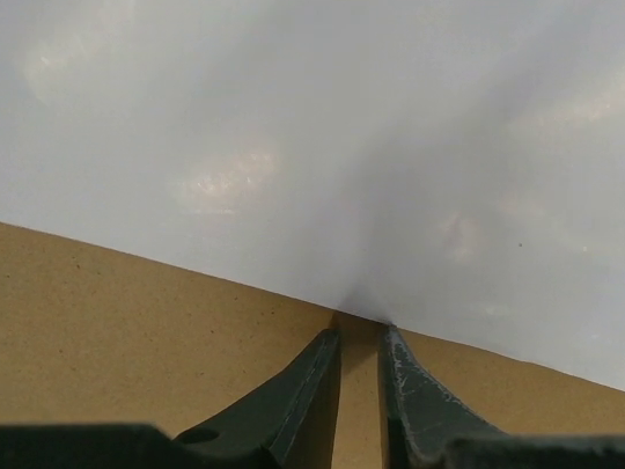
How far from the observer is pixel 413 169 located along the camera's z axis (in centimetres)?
13.6

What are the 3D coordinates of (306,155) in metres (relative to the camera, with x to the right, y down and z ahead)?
(-0.001, -0.021, 0.135)

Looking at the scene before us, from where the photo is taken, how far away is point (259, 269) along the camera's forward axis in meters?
0.146

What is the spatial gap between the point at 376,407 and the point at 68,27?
0.446ft

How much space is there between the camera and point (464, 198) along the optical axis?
0.456 ft

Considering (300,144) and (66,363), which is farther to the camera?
(66,363)

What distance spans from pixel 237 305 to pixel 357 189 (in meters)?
0.049

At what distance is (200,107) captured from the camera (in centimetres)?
13.1

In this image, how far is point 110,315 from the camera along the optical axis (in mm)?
151

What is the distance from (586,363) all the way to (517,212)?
64 mm

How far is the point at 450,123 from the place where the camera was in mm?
132

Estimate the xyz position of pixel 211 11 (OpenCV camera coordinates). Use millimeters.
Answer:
(-23, -53, 124)

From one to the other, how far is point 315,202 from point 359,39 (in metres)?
0.043

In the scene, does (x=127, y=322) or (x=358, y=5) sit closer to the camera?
(x=358, y=5)

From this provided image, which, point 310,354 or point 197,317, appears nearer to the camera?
point 310,354

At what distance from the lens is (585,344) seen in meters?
0.156

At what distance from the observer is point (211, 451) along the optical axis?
2.56 inches

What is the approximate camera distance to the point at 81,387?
15.9 cm

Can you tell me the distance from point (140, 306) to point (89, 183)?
0.037m

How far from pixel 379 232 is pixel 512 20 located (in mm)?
66

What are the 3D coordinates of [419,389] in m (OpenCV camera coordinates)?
(0.020, 0.029, 0.091)
